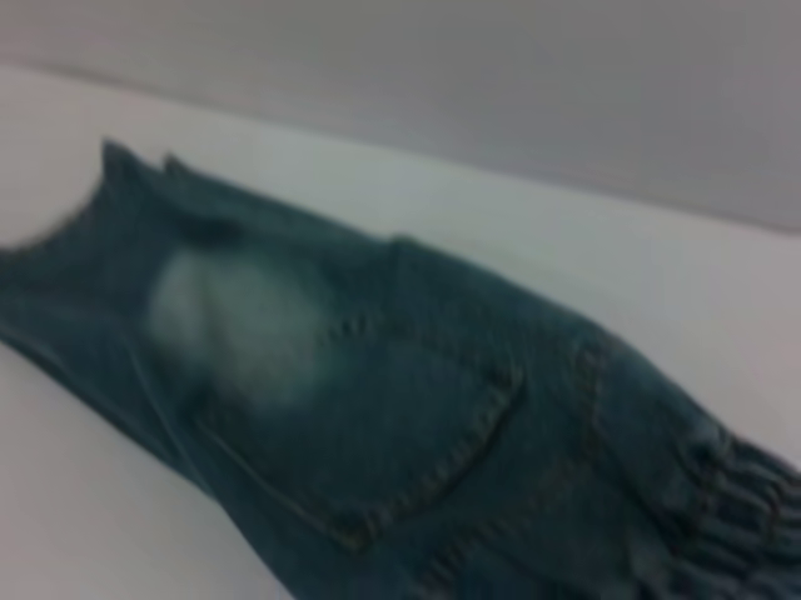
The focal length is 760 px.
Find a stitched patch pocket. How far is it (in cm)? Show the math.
Location: (371, 421)
Edges: (277, 498), (432, 337)
Span in pixels = √((432 - 277)² + (498 - 337)²) = 223 px
Real span ≈ 11.0 cm
Depth = focal length × real span / span in pixels = 760 × 11.0 / 223 = 37.5 cm
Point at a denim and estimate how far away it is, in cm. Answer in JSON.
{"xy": [407, 425], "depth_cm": 36.0}
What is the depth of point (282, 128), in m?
0.566
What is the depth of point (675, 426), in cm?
30.0
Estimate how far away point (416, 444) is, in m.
0.352
